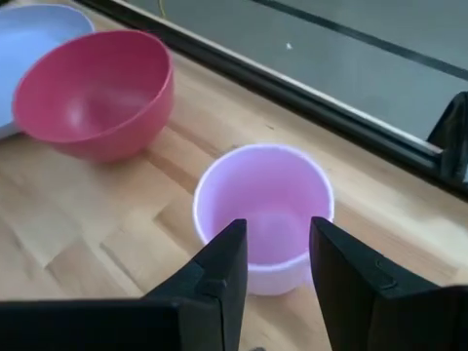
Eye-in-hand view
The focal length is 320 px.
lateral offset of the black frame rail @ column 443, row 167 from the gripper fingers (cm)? right: 15.9 centimeters
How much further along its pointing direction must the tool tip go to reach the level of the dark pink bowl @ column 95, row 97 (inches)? 10.3 inches
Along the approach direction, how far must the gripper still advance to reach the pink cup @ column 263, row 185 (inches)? 5.0 inches
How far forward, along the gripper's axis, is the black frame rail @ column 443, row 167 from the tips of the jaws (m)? 0.162 meters
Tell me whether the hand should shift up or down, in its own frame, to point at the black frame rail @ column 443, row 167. down
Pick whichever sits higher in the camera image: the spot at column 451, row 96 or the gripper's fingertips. the spot at column 451, row 96
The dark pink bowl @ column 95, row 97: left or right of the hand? left
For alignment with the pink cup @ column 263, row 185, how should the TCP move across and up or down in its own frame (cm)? right: 0.2 centimeters and down: 3.5 centimeters
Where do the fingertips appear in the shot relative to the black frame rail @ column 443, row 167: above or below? below
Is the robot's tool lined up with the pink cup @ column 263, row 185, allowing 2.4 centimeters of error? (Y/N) N
